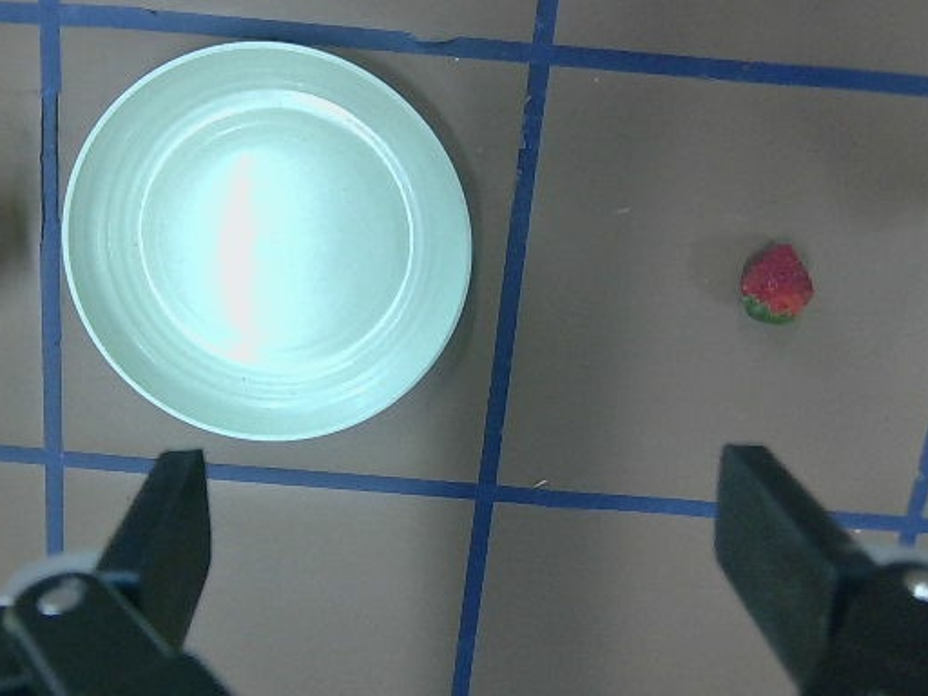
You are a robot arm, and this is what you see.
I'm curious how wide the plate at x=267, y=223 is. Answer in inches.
7.7 in
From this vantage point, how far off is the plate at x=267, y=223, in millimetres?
424 mm
